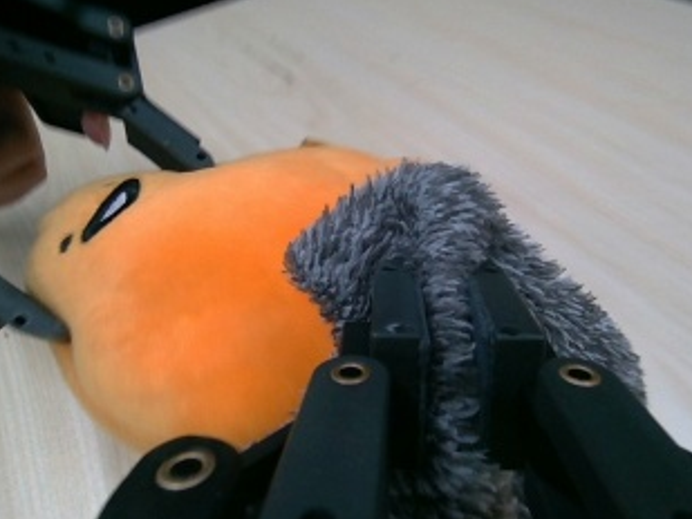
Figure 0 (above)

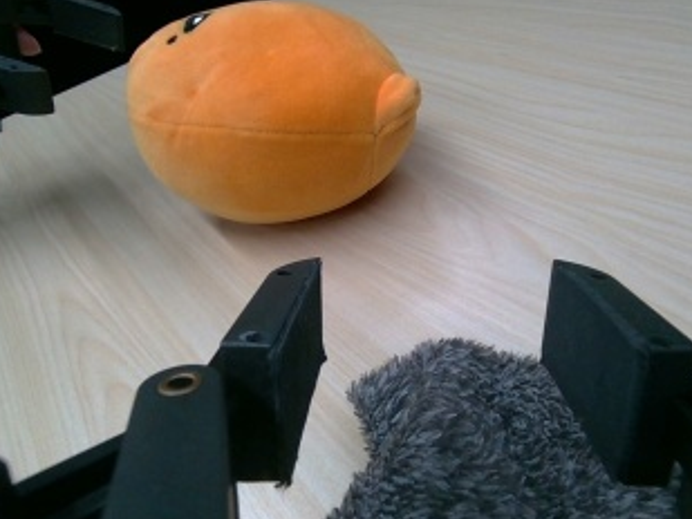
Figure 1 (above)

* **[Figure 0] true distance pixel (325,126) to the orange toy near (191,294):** 23.9 cm.
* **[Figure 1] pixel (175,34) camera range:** 22.7 cm.
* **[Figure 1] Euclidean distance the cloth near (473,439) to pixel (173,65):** 19.8 cm.
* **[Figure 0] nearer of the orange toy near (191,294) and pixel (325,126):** The orange toy near (191,294).
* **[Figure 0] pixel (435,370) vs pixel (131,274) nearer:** Pixel (435,370).
